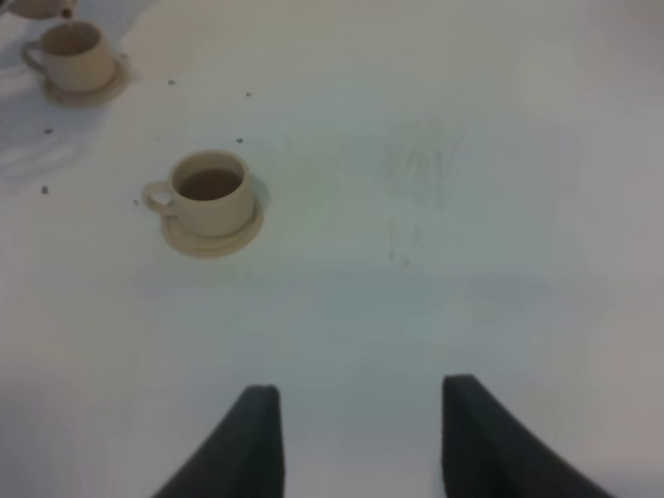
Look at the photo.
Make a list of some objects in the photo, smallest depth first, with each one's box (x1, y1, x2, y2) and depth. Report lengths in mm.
- beige cup: [142, 150, 254, 238], 426 mm
- beige saucer: [161, 199, 264, 258], 447 mm
- beige cup: [22, 22, 116, 93], 526 mm
- beige saucer: [43, 57, 129, 108], 573 mm

